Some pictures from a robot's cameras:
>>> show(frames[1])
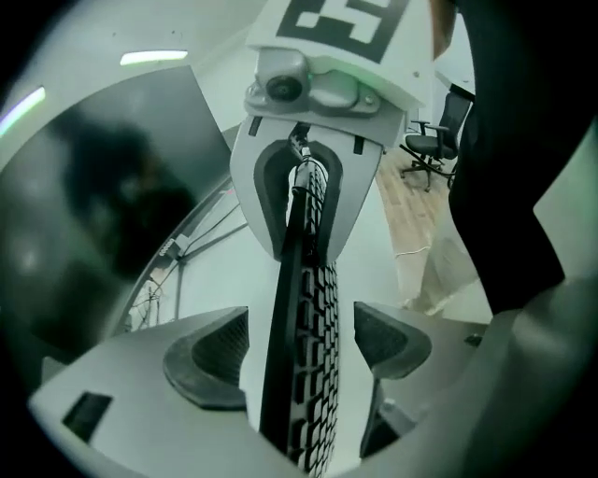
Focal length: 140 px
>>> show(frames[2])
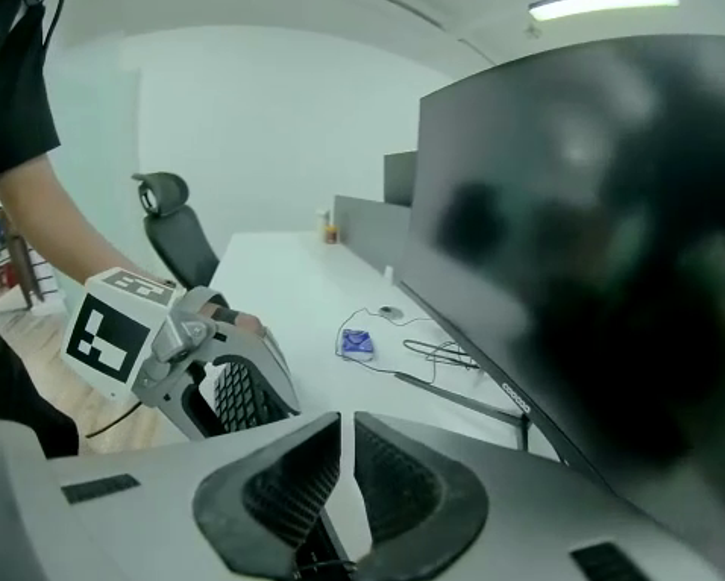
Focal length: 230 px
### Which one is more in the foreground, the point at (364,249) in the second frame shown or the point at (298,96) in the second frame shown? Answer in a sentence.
It looks like the point at (364,249) in the second frame shown is nearer.

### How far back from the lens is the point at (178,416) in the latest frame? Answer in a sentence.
The point at (178,416) in the latest frame sits about 15.0 cm away.

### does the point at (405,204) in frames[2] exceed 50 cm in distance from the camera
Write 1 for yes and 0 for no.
1

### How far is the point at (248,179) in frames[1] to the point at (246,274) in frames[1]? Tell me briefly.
Around 21.4 cm.

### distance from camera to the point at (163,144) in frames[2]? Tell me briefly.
Around 127.8 cm.

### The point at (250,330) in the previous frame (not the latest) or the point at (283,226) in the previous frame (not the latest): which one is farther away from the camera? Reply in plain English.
Probably the point at (250,330) in the previous frame (not the latest).

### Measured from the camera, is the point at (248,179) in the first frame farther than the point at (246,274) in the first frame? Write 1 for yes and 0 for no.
0

